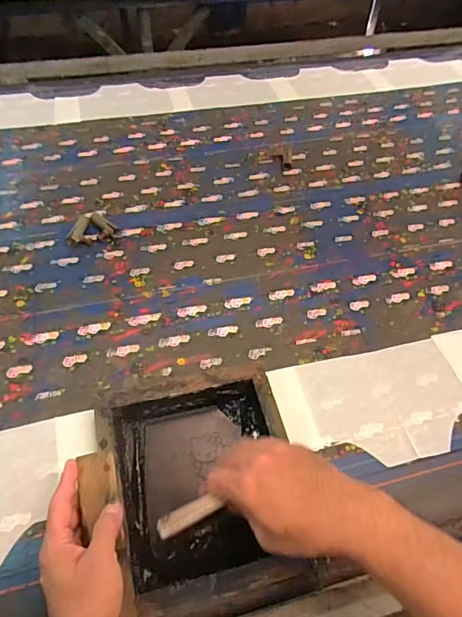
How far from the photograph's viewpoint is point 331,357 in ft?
2.161

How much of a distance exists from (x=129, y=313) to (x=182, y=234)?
0.659ft

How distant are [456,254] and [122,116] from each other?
826 millimetres

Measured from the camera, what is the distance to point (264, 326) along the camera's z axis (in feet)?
2.262

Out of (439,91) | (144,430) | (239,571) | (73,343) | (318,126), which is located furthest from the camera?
(439,91)

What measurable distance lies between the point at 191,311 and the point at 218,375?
6.07 inches

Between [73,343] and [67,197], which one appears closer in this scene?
[73,343]

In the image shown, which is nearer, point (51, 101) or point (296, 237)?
point (296, 237)

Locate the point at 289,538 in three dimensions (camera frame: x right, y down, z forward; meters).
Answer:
(0.049, 0.191, 0.361)

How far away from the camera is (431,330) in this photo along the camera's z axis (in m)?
0.697

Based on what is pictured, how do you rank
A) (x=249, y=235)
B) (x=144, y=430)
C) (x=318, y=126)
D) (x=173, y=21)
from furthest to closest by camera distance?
(x=173, y=21) > (x=318, y=126) > (x=249, y=235) > (x=144, y=430)

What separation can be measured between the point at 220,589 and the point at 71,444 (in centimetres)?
25.8

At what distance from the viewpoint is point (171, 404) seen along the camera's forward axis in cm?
57.4

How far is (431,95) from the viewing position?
118.9 centimetres

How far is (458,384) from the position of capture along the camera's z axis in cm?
63.9

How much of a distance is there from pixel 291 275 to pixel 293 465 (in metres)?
0.421

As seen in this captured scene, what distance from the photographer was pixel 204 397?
58.2cm

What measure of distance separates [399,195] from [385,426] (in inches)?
20.89

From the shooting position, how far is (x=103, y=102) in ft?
3.604

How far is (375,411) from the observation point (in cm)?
60.6

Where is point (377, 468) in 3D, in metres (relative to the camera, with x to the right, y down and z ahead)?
(0.190, 0.208, 0.563)

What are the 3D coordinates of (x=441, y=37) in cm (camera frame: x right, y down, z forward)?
(72.5, -93.2, 149.6)
